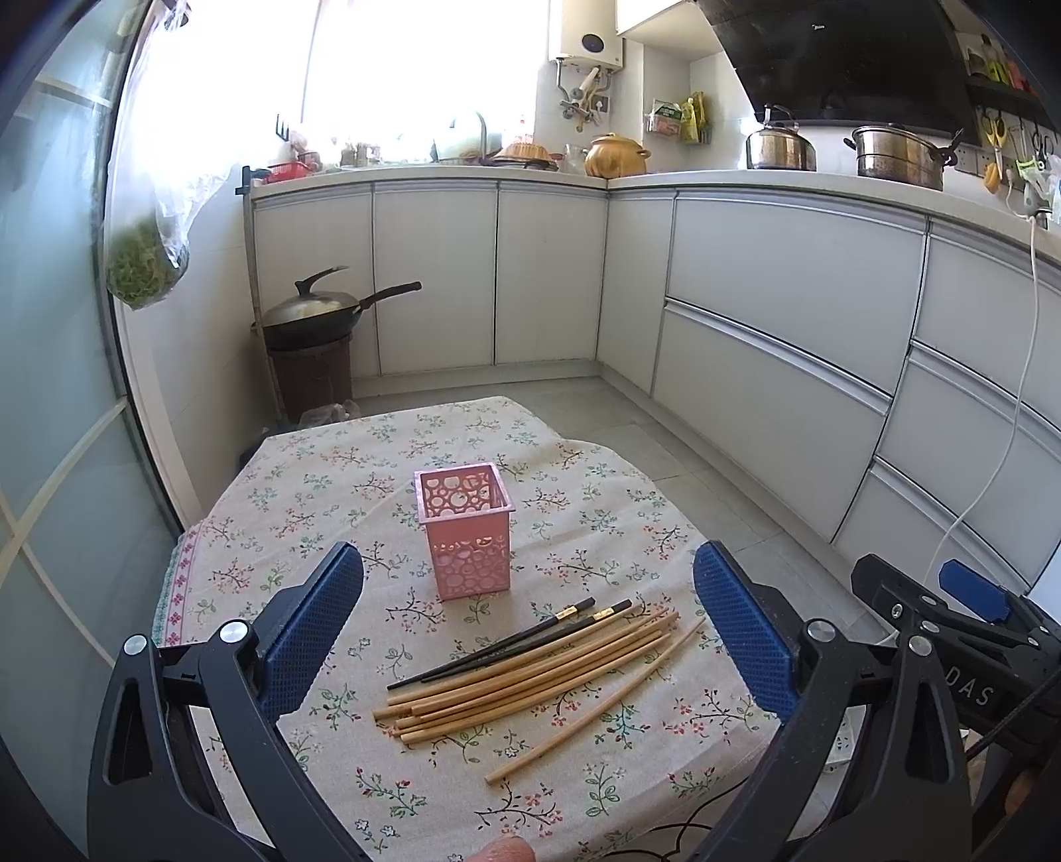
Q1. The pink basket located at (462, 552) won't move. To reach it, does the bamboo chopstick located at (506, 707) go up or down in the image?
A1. Up

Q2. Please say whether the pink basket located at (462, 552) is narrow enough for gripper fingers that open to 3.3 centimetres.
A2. No

